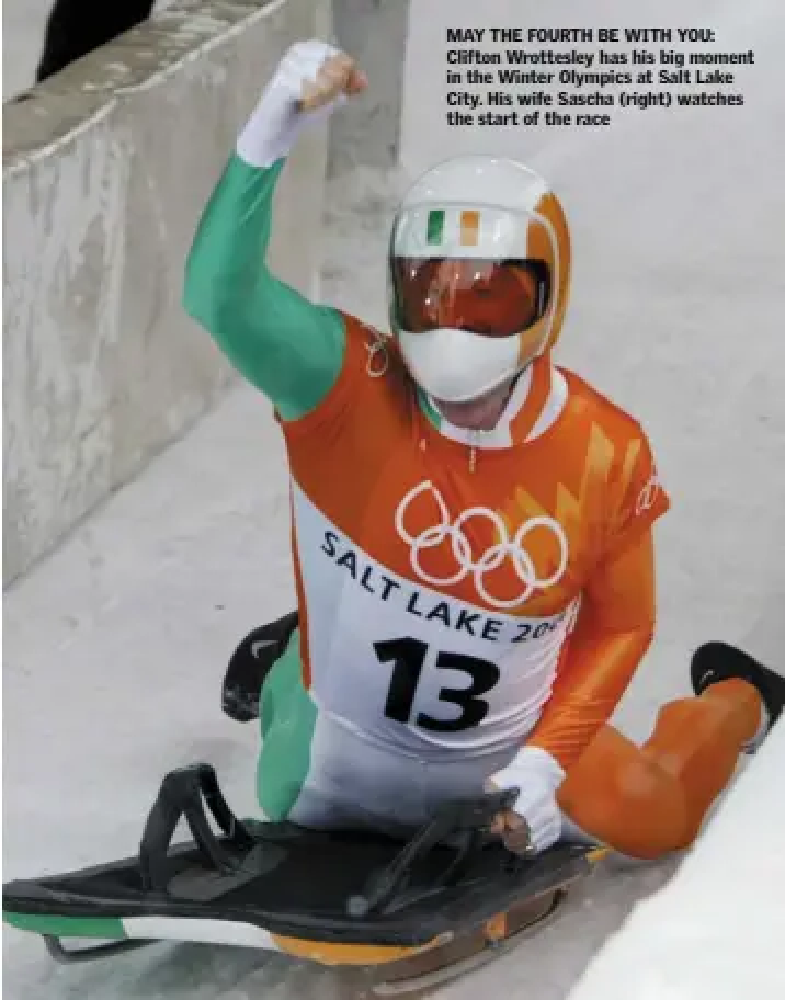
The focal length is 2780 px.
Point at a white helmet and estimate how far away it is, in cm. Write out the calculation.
Position in the image: (476, 275)
Edges: (454, 402), (494, 156)
Span in pixels = √((494 − 454)² + (402 − 156)²) = 249 px
True span ≈ 27.0 cm
Depth = focal length × true span ÷ span in pixels = 2780 × 27.0 ÷ 249 = 301.4 cm
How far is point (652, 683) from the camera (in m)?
4.103
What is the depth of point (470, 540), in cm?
317.0
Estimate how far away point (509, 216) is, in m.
3.016
